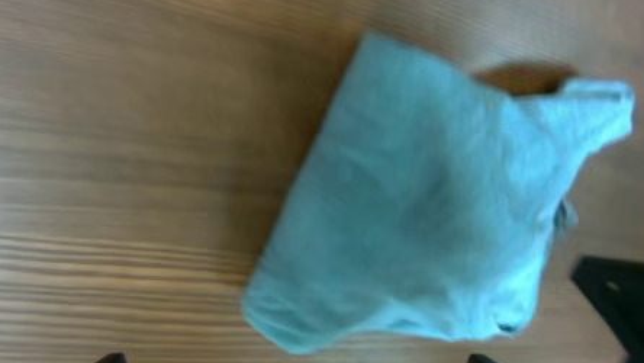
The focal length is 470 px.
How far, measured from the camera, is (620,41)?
0.318 metres

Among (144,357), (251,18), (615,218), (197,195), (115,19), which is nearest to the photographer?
(115,19)

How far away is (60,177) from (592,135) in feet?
0.986

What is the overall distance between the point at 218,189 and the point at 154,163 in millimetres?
36

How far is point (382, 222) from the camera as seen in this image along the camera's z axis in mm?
259

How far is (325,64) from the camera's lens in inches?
9.55

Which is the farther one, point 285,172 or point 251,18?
point 285,172

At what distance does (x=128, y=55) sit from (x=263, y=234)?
11.9 centimetres

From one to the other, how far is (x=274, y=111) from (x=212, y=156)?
0.039 meters

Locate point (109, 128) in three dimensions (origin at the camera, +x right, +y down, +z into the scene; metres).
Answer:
(-0.097, -0.024, 0.213)

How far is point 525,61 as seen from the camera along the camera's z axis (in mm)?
294

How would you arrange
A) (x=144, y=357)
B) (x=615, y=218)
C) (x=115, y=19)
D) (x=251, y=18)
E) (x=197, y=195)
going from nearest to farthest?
(x=115, y=19)
(x=251, y=18)
(x=197, y=195)
(x=144, y=357)
(x=615, y=218)

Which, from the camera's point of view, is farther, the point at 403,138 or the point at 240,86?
the point at 403,138

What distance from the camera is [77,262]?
0.232 metres

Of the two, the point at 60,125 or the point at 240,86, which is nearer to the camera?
the point at 60,125

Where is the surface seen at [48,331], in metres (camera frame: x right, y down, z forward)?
(-0.148, 0.081, 0.242)

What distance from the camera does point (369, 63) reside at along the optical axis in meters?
0.242

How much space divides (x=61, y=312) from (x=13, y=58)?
0.132 m

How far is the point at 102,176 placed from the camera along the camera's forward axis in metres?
0.220

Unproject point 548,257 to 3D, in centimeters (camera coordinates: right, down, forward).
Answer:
(18.6, 6.3, 39.2)

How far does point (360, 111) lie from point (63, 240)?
162 mm

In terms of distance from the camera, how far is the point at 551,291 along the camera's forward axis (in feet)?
1.368

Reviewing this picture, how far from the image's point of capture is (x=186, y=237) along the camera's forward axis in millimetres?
251
